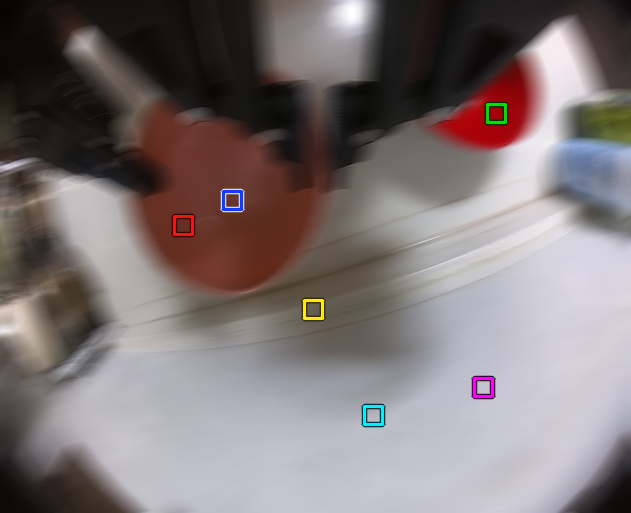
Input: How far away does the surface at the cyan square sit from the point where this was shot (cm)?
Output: 9.3
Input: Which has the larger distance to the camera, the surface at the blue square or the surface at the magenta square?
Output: surface at the blue square
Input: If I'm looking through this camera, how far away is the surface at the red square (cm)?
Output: 13.9
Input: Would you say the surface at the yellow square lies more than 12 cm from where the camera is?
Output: Yep.
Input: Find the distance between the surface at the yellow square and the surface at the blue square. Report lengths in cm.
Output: 10.3
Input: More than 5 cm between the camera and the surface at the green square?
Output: Yep.
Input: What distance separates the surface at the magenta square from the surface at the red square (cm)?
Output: 19.1
